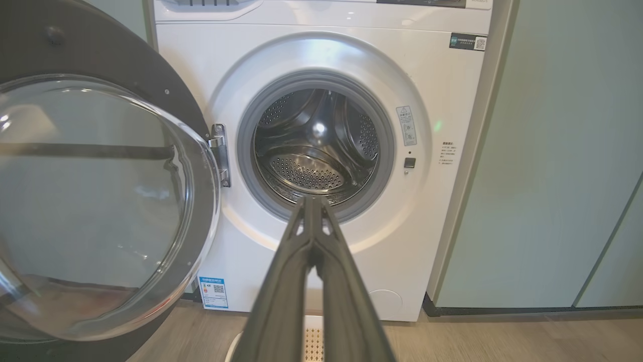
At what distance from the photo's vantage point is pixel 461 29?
16.35 inches

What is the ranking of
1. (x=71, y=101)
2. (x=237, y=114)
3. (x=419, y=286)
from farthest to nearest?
(x=419, y=286), (x=237, y=114), (x=71, y=101)

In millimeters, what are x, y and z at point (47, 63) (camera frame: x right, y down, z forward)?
(-254, -101, 215)

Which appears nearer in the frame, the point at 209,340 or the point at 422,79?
the point at 422,79

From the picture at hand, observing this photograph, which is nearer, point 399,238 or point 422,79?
point 422,79

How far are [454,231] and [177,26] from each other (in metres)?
0.696

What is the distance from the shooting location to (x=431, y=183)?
0.512 m

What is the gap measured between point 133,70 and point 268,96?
224mm

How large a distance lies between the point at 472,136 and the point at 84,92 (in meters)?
0.601

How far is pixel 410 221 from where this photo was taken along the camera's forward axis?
0.547 m

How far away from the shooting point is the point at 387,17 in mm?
415

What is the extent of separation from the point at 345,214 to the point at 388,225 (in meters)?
0.101

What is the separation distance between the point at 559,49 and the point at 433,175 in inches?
12.33

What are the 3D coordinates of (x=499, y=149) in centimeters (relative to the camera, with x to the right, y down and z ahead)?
(35.7, -4.6, 48.9)

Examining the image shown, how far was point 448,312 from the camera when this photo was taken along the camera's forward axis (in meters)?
0.672

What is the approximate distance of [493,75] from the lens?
0.442 meters

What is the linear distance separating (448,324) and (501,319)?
0.555ft

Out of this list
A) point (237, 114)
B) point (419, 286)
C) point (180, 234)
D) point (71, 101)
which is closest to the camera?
point (71, 101)

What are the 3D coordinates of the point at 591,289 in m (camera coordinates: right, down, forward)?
(0.736, 0.321, 0.625)

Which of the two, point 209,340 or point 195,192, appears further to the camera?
point 209,340

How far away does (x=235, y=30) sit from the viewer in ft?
1.417

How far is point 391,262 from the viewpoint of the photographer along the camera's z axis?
1.935ft

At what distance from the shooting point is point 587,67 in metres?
0.433
